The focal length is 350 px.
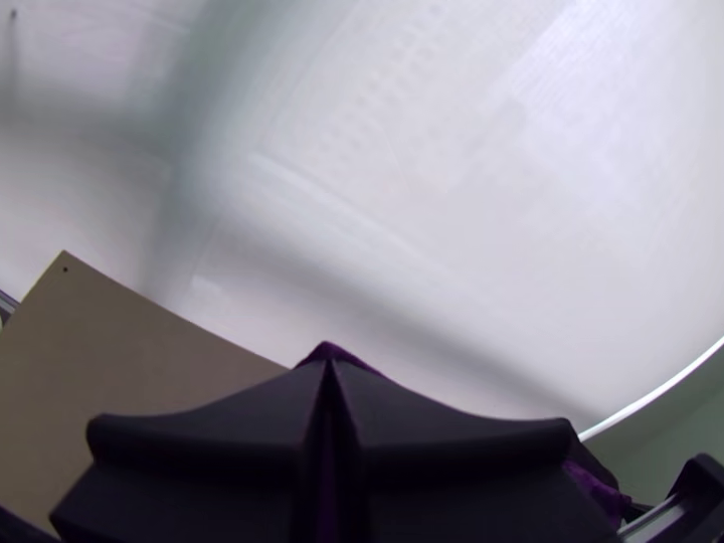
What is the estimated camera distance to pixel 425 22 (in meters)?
0.251

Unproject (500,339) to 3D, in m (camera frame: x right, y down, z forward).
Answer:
(0.242, 0.115, 0.561)

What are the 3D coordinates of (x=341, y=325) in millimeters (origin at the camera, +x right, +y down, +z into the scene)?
(-31, 82, 526)

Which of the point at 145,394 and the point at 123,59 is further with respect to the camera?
the point at 145,394

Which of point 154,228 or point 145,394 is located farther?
point 154,228

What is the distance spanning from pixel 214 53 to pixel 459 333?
1.675ft

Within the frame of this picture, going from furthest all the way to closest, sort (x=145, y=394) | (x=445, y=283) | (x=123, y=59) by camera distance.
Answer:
(x=445, y=283) → (x=145, y=394) → (x=123, y=59)

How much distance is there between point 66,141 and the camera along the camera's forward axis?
0.945 ft

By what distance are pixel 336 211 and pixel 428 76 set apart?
0.182 metres

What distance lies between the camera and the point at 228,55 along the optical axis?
26.3 cm

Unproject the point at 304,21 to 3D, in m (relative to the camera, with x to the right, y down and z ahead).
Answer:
(-0.045, -0.224, 0.248)

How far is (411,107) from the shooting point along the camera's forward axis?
310 mm

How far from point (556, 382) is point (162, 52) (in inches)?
35.86

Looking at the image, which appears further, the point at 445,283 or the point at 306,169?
the point at 445,283

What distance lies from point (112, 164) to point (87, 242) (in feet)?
0.524

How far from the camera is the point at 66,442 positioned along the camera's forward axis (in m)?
0.219

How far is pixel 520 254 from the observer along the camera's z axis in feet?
1.430

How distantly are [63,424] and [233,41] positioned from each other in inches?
16.40

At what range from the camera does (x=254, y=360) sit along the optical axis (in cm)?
44.2

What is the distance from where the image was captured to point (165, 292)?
47.1 cm

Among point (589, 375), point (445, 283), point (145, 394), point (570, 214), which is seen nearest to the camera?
point (145, 394)

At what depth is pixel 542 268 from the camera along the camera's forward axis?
0.452m

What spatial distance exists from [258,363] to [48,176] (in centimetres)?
40.5
